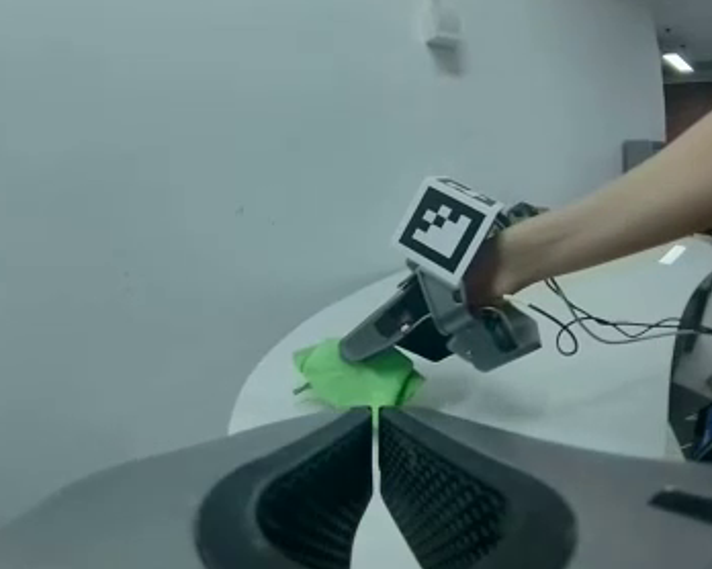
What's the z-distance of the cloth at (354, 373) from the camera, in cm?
~30.8 cm
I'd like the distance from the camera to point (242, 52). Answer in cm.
~47.2 cm
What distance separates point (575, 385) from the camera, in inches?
~12.6 in
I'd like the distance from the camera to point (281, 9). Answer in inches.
~18.4 in
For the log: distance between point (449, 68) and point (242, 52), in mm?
~500 mm
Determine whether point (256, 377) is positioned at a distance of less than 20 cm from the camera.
nope
